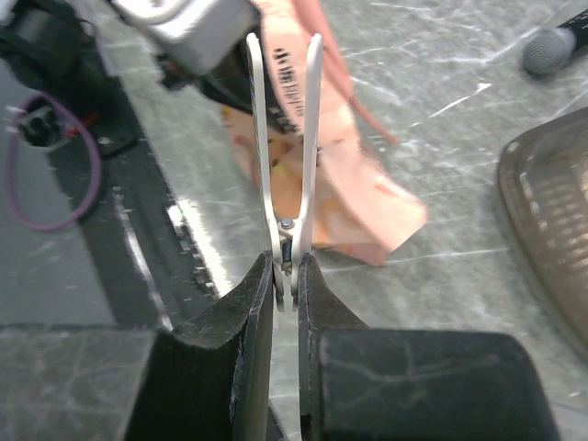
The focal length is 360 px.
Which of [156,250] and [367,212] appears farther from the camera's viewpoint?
[156,250]

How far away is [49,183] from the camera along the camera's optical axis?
46.0 cm

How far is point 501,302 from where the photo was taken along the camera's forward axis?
39.1 centimetres

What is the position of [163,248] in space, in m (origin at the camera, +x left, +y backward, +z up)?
(0.164, -0.430, -0.036)

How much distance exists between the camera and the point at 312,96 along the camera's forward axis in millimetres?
125

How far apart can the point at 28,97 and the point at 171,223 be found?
288mm

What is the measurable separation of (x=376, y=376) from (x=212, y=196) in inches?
17.04

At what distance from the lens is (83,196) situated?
1.479ft

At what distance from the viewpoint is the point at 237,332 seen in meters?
0.072

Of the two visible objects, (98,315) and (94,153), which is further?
(94,153)

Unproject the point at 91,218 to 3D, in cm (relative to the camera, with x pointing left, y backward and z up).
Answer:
(25.8, -44.2, 0.0)

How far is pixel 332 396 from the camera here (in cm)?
3.0

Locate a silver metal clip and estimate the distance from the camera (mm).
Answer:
[312,110], 127 mm

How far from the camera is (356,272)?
410mm

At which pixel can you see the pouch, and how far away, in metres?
(363, 197), 0.261 metres

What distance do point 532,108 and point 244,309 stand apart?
0.503 metres

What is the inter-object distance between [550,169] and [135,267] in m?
0.457

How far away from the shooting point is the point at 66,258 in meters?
0.432

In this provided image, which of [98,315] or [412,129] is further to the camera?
[412,129]
